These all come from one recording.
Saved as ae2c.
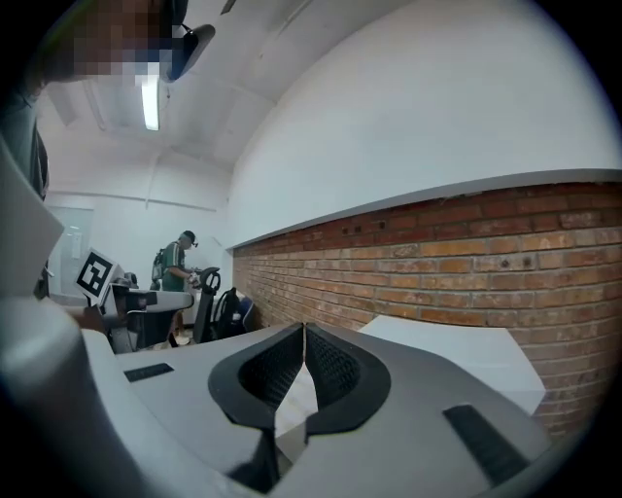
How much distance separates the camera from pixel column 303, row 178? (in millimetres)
824 millimetres.
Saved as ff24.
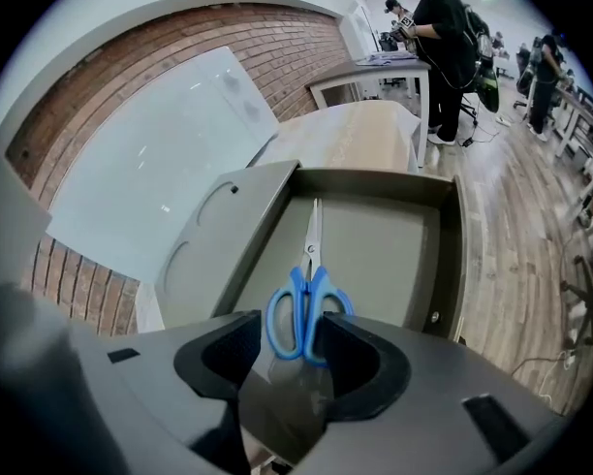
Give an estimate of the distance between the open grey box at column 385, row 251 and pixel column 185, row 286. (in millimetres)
206 millimetres.
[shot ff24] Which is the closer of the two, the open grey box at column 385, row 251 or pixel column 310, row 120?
The open grey box at column 385, row 251.
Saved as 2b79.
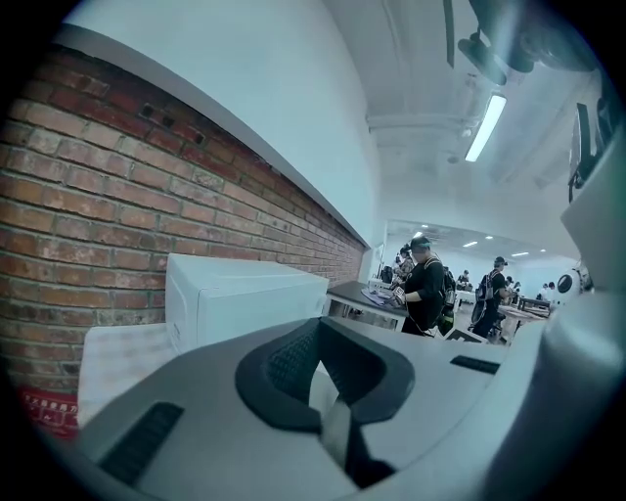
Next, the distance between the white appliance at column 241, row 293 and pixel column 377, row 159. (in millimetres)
2824 millimetres.
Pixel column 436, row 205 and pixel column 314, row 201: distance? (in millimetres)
2828 millimetres.
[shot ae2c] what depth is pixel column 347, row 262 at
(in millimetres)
725 millimetres.
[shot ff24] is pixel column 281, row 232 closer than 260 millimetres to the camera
Yep.
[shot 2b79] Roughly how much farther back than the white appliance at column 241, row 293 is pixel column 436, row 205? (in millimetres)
2153 millimetres.
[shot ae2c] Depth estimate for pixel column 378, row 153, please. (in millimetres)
472 millimetres.
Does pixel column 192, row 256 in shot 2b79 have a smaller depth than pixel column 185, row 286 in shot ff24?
Nope.
